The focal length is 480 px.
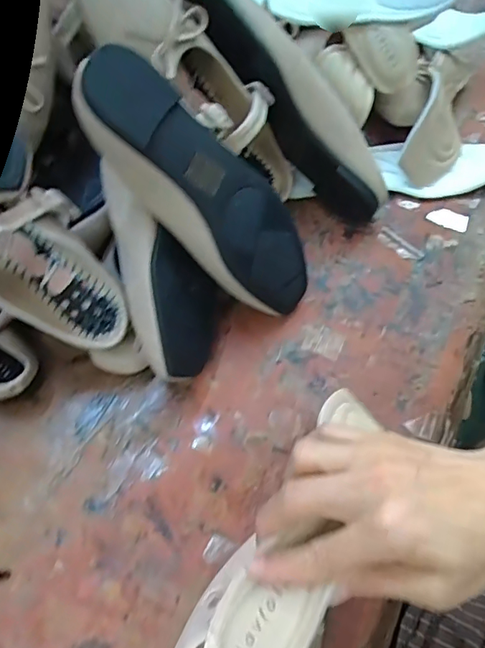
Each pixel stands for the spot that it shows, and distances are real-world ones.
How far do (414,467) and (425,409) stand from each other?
164 millimetres

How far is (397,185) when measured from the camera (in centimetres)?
50.3

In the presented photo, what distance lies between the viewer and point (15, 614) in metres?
0.33

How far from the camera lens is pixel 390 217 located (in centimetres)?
49.2

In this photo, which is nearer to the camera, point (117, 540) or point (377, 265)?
point (117, 540)

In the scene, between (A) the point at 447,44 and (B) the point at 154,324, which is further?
(A) the point at 447,44

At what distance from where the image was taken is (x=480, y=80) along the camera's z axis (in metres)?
0.60

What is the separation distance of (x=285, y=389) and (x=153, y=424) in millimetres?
113

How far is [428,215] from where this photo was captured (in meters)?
0.49

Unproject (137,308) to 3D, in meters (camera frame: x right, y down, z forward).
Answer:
(-0.081, -0.012, 0.370)

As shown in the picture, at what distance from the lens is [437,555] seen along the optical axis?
0.709ft

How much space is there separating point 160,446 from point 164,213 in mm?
182

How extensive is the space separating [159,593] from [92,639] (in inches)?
1.98

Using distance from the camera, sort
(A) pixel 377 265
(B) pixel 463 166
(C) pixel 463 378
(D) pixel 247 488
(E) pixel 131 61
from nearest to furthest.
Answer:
(E) pixel 131 61, (D) pixel 247 488, (C) pixel 463 378, (A) pixel 377 265, (B) pixel 463 166

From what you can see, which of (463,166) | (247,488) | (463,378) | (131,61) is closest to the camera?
(131,61)

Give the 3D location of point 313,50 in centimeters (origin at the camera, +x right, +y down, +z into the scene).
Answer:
(7.3, -27.7, 48.6)

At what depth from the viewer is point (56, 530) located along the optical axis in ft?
1.15

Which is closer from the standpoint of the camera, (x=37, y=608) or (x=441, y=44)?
(x=37, y=608)

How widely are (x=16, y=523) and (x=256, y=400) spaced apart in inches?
7.96

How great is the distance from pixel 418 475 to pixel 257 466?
0.16 m

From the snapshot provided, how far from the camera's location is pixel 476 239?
1.563 ft

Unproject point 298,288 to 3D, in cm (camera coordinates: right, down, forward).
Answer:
(4.9, -3.1, 42.3)

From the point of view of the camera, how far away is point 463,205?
49.8 centimetres
